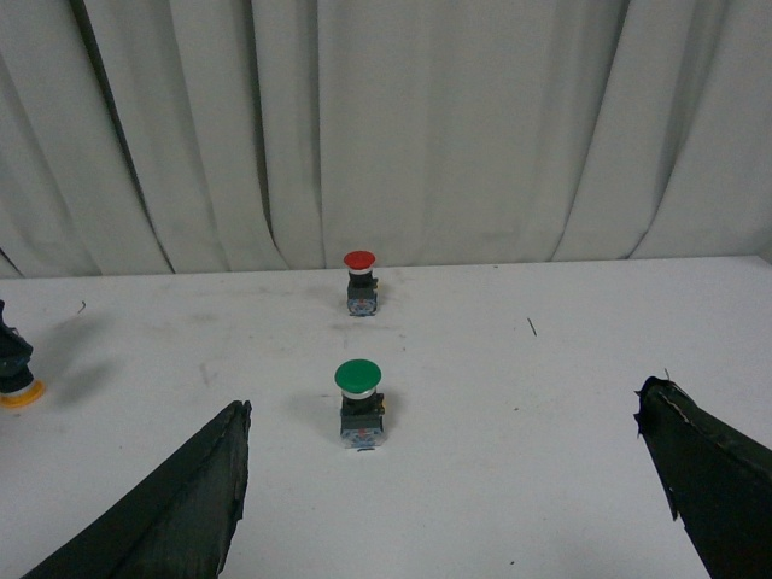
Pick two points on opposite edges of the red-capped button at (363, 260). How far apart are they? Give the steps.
True span ≈ 3.6 cm
Opposite edges: (344, 260), (374, 260)
Span in pixels = 374 - 344 = 30 px
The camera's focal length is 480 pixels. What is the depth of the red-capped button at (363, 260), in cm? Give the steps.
Depth = focal length * true span / span in pixels = 480 * 3.6 / 30 = 57.6 cm
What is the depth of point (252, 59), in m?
0.540
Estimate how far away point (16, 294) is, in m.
0.679
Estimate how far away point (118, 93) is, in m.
0.551
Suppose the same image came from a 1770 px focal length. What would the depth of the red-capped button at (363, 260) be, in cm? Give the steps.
Depth = focal length * true span / span in pixels = 1770 * 3.6 / 30 = 212.4 cm
